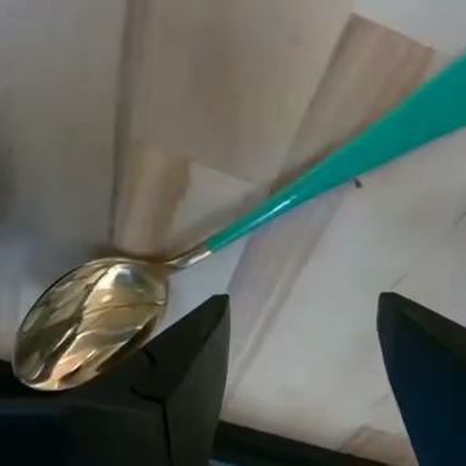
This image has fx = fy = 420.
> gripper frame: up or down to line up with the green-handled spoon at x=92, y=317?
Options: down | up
down
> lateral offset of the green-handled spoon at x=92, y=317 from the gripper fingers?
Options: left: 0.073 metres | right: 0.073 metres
left: 0.073 metres
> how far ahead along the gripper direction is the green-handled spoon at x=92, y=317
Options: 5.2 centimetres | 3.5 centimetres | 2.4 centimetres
3.5 centimetres
